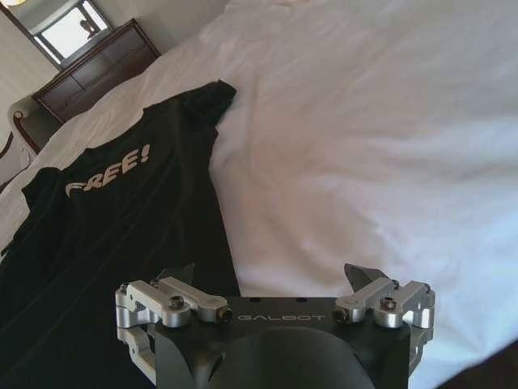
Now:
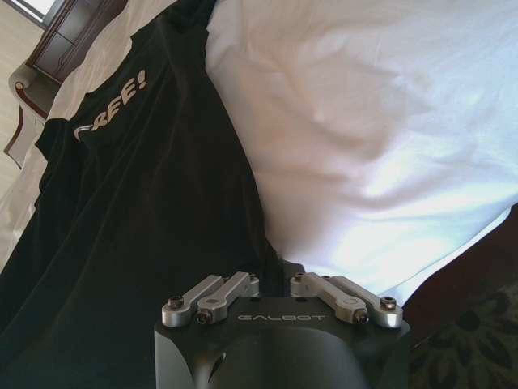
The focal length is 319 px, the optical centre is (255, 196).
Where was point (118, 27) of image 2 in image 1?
[132, 91]
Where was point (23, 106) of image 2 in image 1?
[16, 134]
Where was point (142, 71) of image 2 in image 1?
[147, 146]
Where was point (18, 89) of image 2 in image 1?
[15, 118]
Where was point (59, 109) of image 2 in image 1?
[53, 150]
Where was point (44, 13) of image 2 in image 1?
[65, 57]
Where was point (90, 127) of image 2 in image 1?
[83, 186]
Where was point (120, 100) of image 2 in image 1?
[119, 167]
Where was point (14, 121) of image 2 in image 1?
[1, 144]
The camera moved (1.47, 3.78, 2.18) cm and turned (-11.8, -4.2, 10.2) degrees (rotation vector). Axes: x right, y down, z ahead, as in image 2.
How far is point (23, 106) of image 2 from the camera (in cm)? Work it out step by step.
In image 1: (16, 134)
Lens distortion: small
Without the rotation = (16, 134) rotated by (11.8, 4.2, -10.2) degrees = (28, 110)
Parallax in x = 28 − 23 = 5 px, too small to triangulate
Depth ≈ 267.4 cm
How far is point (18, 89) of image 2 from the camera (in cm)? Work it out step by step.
In image 1: (15, 118)
Lens distortion: small
Without the rotation = (15, 118) rotated by (11.8, 4.2, -10.2) degrees = (22, 94)
Parallax in y = 94 − 89 = 5 px, too small to triangulate
Depth ≈ 257.2 cm
